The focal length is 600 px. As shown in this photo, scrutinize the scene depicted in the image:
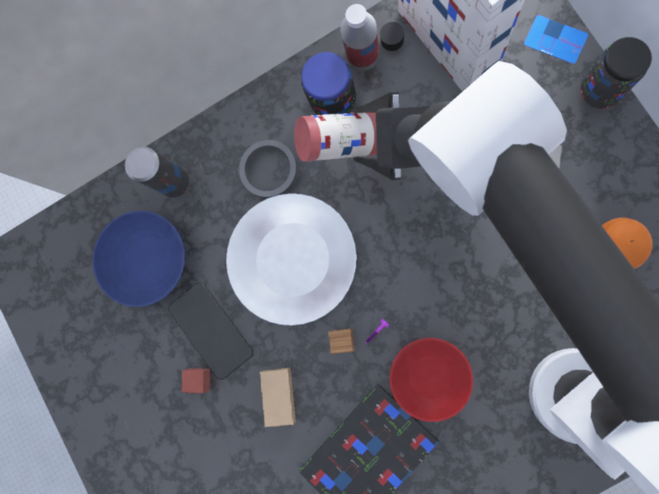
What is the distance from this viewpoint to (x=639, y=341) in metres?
0.486

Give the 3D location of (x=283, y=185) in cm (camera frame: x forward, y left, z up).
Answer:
(97.1, 7.4, 9.9)

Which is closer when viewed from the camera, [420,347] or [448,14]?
[448,14]

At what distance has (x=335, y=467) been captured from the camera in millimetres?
922

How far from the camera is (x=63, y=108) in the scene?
123.0cm

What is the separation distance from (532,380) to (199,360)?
1.710ft

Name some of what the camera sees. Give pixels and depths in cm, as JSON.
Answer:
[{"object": "block", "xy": [341, 341], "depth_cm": 92.3}, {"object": "bowl", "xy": [431, 379], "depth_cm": 92.9}, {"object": "cylinder", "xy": [391, 36], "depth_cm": 97.4}]

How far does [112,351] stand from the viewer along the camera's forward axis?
1003mm

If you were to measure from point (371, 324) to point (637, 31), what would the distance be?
2.246 feet

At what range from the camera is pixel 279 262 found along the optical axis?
97.9 cm

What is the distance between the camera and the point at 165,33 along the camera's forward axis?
1187mm

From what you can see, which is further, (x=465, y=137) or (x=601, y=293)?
(x=465, y=137)

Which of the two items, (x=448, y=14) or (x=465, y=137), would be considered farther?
(x=448, y=14)

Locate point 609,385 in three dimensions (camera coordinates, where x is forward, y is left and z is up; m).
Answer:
(0.507, -0.235, -0.117)

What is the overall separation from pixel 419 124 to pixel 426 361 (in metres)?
0.429

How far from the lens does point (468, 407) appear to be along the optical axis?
3.023ft

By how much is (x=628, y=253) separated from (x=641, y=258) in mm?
22

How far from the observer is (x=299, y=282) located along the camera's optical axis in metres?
0.971
